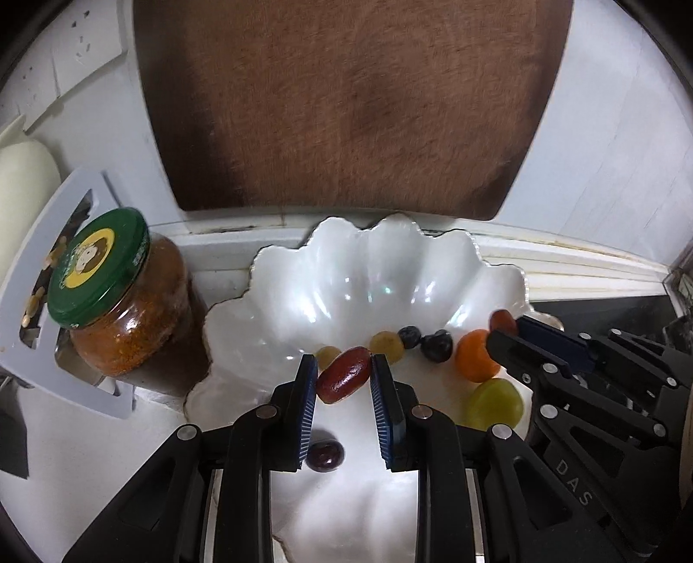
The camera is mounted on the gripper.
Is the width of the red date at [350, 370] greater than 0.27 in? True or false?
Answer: True.
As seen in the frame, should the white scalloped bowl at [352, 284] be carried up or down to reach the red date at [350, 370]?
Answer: Down.
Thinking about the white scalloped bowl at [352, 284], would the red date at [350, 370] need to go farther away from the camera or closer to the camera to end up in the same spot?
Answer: Farther.
